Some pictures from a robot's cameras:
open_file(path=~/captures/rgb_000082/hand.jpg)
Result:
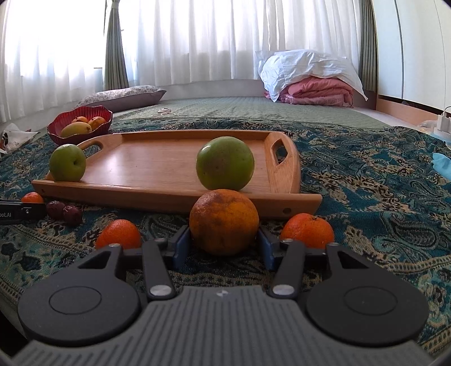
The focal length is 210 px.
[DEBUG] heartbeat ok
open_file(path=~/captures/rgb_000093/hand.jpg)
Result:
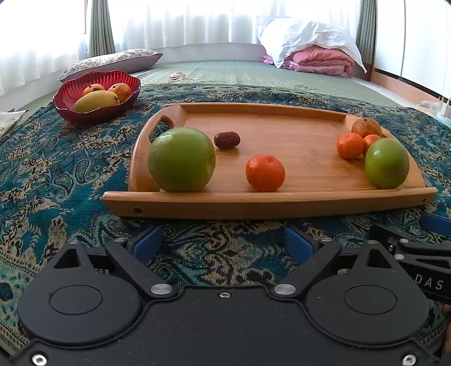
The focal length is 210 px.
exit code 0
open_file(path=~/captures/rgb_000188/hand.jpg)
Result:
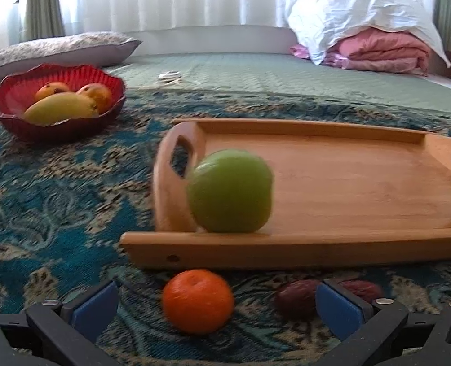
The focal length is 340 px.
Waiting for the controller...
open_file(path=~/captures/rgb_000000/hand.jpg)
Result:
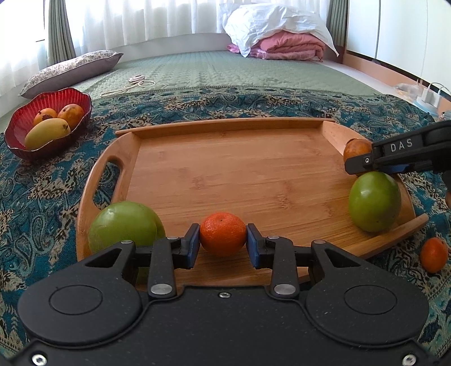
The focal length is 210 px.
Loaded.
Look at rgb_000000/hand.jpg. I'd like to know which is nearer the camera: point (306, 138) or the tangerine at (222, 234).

The tangerine at (222, 234), I think.

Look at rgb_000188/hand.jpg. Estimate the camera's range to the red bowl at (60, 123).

Around 15.5 in.

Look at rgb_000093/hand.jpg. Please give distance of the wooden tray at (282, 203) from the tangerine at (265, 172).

I'd say 1.3 in.

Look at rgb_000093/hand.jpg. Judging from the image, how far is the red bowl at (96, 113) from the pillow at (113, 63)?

My estimate is 37.7 in.

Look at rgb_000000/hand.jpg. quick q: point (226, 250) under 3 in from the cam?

No.

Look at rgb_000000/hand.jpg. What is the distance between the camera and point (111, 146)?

It's 9.5 in away.

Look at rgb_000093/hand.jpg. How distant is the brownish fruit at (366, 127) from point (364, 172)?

Estimated: 3.1 in.

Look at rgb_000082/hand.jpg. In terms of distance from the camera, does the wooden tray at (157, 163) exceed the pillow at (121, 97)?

No.

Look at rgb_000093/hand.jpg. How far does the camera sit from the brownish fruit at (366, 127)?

9.9 in or so.

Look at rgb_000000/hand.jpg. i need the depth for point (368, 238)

It's about 6.6 in away.

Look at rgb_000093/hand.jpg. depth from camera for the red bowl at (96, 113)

Estimated at 13.5 in.

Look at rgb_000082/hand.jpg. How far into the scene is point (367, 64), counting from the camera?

The depth is 47.9 in.

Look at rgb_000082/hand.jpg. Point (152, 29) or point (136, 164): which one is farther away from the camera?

Probably point (152, 29).

